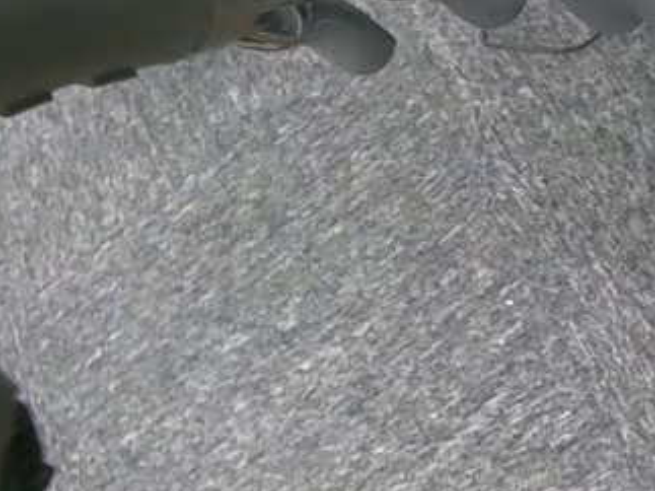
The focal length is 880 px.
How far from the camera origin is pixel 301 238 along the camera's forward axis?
0.867 metres

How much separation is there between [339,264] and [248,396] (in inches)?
5.92

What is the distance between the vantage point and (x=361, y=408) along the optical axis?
0.770m

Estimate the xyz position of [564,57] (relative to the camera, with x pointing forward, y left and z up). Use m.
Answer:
(0.765, -0.209, 0.167)

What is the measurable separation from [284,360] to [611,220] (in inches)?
12.96

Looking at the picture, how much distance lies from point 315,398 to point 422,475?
0.132 meters

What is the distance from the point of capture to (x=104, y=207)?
1.025 meters

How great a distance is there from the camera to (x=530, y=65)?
30.87 inches

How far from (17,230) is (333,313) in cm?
44.7

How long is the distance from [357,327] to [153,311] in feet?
0.804

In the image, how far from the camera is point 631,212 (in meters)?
0.684

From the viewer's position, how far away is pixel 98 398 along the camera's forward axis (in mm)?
945

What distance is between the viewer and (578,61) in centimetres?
75.6

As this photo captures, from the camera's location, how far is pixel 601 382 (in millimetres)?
654

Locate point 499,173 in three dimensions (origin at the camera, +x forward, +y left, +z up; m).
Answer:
(0.767, -0.152, 0.064)

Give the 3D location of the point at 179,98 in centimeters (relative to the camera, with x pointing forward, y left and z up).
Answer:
(101.4, 15.2, 15.6)

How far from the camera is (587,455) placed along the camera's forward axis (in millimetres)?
641

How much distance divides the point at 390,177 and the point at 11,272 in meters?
0.481
